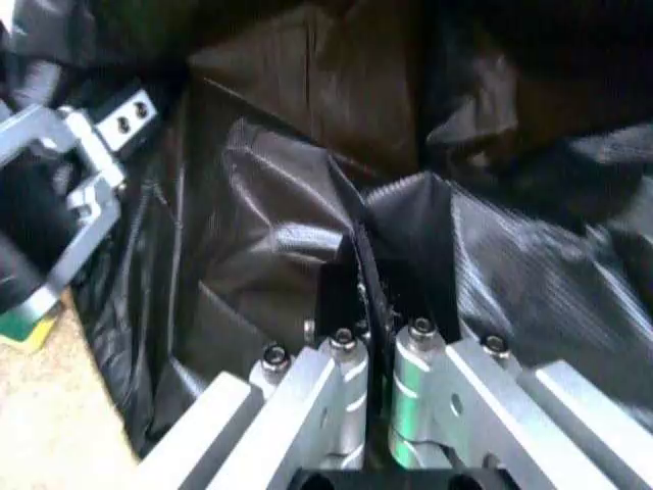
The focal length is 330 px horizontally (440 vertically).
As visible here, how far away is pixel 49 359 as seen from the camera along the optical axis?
500mm

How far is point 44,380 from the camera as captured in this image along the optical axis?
0.48m

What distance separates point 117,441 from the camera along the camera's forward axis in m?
0.45

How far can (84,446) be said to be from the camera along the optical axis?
442 millimetres

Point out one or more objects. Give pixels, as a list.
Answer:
- bag (265, 214)

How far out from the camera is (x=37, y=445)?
0.44 meters

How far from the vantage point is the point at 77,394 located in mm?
476

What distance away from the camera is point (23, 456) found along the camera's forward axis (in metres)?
0.43

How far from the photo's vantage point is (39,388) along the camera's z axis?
0.48m
